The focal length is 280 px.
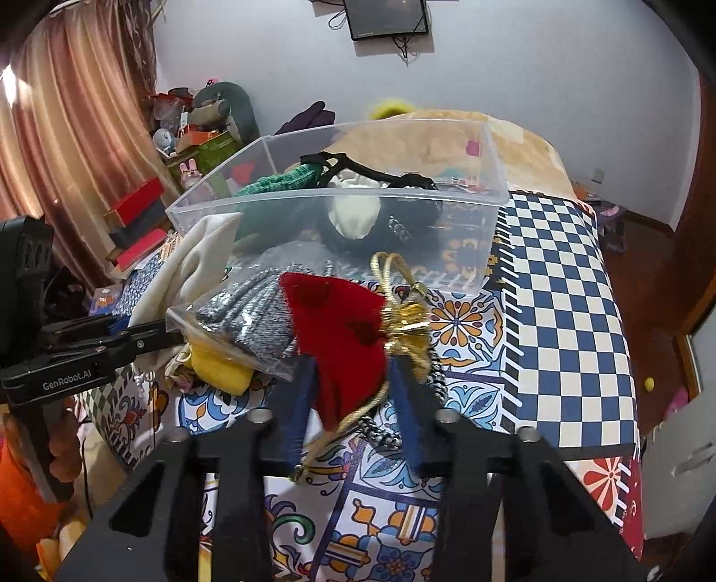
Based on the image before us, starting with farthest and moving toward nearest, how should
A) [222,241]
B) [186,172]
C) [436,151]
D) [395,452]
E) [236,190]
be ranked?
[186,172]
[236,190]
[436,151]
[222,241]
[395,452]

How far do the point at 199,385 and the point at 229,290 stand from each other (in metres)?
0.08

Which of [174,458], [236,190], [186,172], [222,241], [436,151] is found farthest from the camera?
[186,172]

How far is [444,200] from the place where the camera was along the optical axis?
12.1cm

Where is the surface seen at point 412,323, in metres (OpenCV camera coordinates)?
(0.029, 0.012, 0.126)

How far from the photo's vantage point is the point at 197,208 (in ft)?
0.60

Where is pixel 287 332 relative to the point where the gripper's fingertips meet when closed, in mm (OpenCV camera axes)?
(-32, -19, 4)

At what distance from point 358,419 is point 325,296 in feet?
0.21

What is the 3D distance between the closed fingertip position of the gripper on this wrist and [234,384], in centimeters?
6.5

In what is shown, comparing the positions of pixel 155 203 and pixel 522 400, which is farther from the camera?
pixel 155 203

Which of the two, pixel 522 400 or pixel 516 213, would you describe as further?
pixel 516 213

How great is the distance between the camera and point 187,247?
0.15 metres

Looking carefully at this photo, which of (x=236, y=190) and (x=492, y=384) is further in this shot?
(x=236, y=190)

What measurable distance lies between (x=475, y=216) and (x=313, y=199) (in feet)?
0.28

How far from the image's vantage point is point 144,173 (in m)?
1.30

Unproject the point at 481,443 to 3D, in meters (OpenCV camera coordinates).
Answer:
(0.037, 0.041, 0.063)

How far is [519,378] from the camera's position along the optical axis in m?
0.13

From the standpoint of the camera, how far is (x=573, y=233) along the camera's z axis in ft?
0.60

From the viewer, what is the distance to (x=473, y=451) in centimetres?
6.0

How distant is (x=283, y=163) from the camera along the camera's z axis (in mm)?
305

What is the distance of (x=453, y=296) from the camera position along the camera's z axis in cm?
17.3

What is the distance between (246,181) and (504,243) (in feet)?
0.88

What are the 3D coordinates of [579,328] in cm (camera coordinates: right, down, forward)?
(14.8, 2.0, 13.2)

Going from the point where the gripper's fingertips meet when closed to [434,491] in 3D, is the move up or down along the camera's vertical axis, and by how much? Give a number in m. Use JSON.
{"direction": "down", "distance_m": 0.054}

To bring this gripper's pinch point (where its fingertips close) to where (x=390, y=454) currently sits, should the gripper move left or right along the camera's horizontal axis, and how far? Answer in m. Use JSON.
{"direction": "right", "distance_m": 0.019}

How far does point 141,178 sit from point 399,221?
1.95 meters

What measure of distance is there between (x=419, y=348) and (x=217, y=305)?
0.10 m
